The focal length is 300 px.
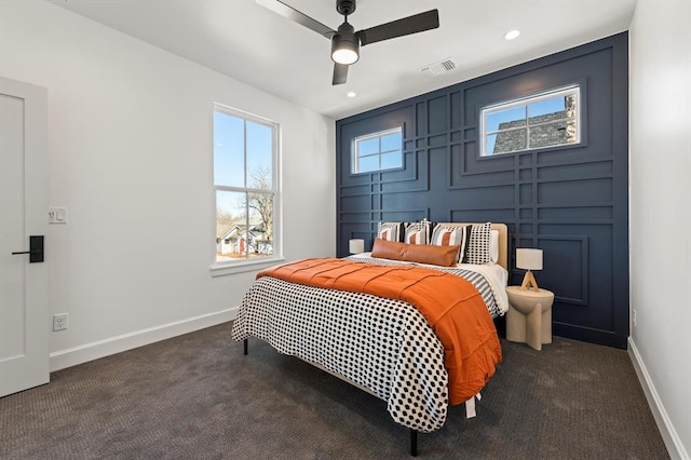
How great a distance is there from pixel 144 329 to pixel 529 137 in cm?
435

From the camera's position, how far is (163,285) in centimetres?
295

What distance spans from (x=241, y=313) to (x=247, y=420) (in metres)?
0.92

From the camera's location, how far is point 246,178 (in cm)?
375

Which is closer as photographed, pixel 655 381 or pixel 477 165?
pixel 655 381

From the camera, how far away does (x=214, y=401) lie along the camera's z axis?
1893mm

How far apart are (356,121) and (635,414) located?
4.29 m

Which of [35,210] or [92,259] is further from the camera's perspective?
[92,259]

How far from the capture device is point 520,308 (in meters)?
2.70

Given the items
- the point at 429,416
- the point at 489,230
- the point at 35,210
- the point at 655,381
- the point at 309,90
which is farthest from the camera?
the point at 309,90

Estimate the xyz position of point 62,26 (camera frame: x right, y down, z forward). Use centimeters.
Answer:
(-222, -160, 234)

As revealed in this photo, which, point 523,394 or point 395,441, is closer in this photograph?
point 395,441

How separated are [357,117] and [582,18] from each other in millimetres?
2791

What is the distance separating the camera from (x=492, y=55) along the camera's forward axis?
9.86 feet

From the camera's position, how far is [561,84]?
2.95m

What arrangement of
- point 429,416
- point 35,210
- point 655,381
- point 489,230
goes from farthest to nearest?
point 489,230 → point 35,210 → point 655,381 → point 429,416

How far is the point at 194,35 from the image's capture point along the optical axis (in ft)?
8.79

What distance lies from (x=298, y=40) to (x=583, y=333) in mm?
3829

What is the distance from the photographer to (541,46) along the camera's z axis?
9.36 feet

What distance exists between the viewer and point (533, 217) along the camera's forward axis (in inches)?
122

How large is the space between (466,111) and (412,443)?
340 centimetres

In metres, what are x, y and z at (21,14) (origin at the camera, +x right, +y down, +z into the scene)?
(-2.36, -1.56, 2.16)

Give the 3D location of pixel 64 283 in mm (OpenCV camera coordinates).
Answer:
(-2240, 426, 2373)
